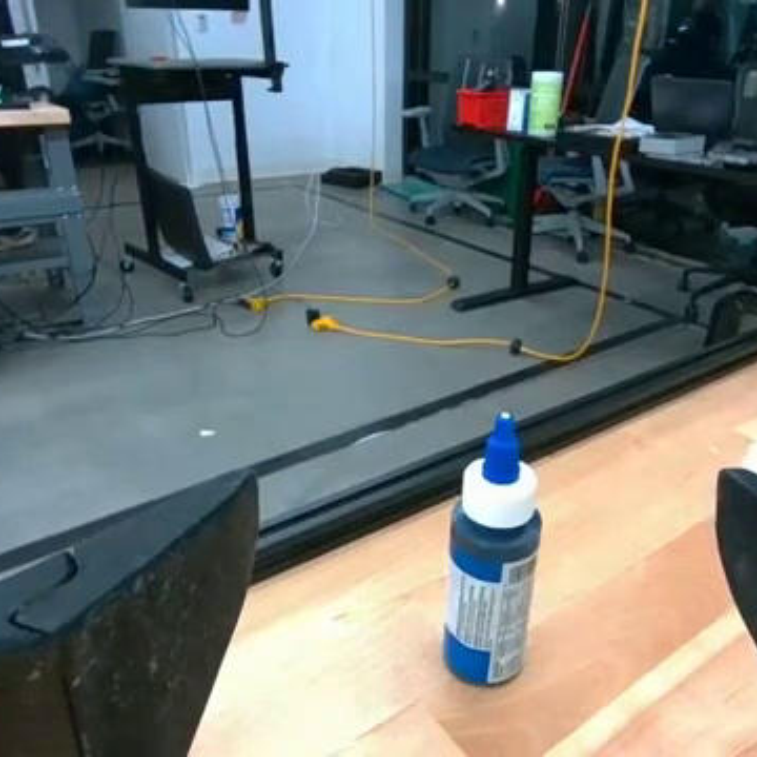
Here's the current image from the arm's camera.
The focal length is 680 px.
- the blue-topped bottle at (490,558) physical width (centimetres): 3.2
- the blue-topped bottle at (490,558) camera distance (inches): 9.8
